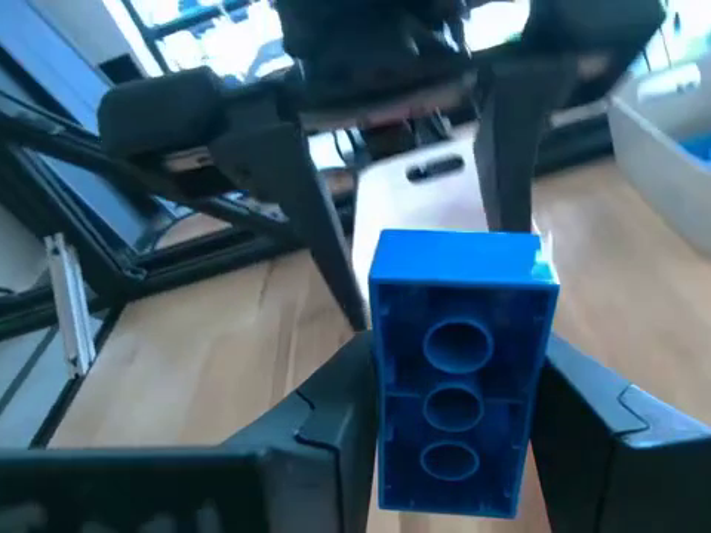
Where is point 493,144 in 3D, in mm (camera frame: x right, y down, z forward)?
(51, -45, 173)

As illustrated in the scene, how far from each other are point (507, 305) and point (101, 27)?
128.68 inches

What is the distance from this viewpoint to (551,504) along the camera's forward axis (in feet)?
0.254

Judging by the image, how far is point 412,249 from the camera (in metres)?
0.086

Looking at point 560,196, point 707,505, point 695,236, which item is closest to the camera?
point 707,505

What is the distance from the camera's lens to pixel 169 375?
1.491 ft

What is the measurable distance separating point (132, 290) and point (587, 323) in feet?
1.594

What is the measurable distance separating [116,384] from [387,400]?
45.1cm

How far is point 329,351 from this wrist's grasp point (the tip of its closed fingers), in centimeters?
30.4

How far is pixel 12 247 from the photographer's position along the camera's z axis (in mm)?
2154

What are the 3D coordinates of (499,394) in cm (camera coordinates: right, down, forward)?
(2.7, 2.4, 8.8)

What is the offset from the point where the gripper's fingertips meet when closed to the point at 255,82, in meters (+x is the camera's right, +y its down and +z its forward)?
(-0.052, -0.078, 0.050)

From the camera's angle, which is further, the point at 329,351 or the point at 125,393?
the point at 125,393

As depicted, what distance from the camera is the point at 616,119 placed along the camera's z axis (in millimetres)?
420

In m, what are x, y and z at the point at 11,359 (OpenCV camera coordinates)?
(-0.416, 0.113, 0.619)

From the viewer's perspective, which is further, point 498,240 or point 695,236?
point 695,236

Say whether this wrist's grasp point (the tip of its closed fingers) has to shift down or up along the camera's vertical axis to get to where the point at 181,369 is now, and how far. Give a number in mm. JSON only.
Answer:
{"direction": "down", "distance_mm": 76}

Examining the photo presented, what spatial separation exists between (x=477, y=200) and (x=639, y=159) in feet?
0.475

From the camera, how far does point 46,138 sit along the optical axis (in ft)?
1.522

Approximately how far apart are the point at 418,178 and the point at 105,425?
0.359 meters

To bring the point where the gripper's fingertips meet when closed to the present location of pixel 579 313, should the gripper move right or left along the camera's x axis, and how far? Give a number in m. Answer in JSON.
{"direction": "right", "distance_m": 0.145}

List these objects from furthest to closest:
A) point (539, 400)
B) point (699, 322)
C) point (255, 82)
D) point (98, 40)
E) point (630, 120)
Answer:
point (98, 40)
point (630, 120)
point (699, 322)
point (255, 82)
point (539, 400)

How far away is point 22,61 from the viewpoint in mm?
2259

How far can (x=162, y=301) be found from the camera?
0.559 m

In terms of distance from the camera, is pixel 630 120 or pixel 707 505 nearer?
pixel 707 505

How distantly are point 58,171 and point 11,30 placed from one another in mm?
2332

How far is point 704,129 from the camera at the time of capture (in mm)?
439
